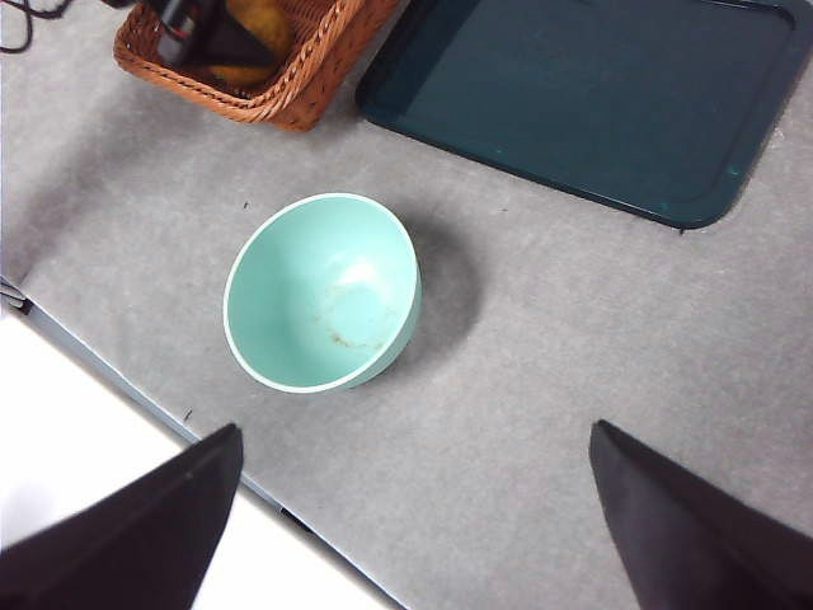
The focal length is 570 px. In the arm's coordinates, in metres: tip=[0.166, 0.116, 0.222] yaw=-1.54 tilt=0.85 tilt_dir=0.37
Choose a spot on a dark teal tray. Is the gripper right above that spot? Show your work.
Dark teal tray: at (639, 107)
Going straight down, the gripper lands at: (550, 511)
Offset right in the image ≈ 0.075 m
Offset up in the image ≈ 0.233 m
Image right, in the arm's axes = (cos(yaw), sin(yaw)) = (cos(-1.54), sin(-1.54)) = (0.031, -1.000)
Image up, in the arm's axes = (-sin(yaw), cos(yaw)) = (1.000, 0.031)
Move = offset right * image right + offset up * image up = 0.075 * (0.031, -1.000) + 0.233 * (1.000, 0.031) = (0.235, -0.068) m
New position = tip + move = (0.166, 0.116) + (0.235, -0.068) = (0.401, 0.048) m
Distance to move = sqrt(0.235^2 + (-0.068)^2) = 0.245 m
Lined up (within 0.02 m)? 0.245 >= 0.02, so no
